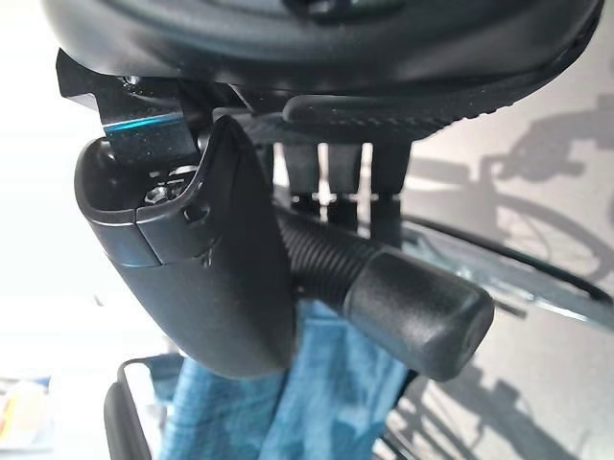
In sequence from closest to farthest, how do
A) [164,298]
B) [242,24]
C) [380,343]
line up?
[242,24], [164,298], [380,343]

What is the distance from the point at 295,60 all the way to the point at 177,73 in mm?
21

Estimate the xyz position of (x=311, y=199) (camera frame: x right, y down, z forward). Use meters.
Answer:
(0.002, -0.020, 0.145)

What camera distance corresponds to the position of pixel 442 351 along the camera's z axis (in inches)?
3.11

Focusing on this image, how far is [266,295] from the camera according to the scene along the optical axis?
76mm

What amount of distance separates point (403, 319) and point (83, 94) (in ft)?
0.311

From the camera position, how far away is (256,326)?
0.076 meters

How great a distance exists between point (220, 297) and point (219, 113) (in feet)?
0.143

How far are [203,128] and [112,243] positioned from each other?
30 millimetres

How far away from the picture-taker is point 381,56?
4.9cm

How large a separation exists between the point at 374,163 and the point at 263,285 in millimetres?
81

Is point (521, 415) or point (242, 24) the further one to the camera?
point (521, 415)

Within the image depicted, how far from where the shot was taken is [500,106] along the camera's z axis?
6.8 centimetres

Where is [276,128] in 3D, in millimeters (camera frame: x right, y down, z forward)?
(-9, -33, 87)

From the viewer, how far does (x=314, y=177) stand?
14.0cm

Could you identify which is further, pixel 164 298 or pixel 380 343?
pixel 380 343

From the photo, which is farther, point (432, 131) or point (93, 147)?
point (432, 131)

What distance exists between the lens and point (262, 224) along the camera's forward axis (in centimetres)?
7.2

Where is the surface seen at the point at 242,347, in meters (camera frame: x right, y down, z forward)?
(-0.017, 0.029, 0.078)

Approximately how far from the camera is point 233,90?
0.211 ft

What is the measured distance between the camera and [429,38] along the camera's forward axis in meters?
0.047

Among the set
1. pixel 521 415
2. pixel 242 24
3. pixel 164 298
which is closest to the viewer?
pixel 242 24
